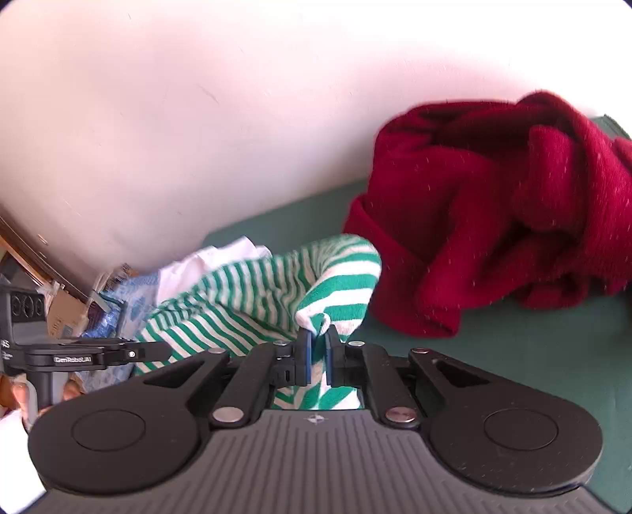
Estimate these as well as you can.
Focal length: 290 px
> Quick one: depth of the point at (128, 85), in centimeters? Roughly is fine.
37
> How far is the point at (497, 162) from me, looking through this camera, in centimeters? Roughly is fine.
19
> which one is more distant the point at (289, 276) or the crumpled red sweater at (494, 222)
point at (289, 276)
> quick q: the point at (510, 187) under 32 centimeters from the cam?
Yes.
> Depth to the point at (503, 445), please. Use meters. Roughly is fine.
0.04
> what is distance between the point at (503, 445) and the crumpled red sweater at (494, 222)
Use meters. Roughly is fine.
0.18
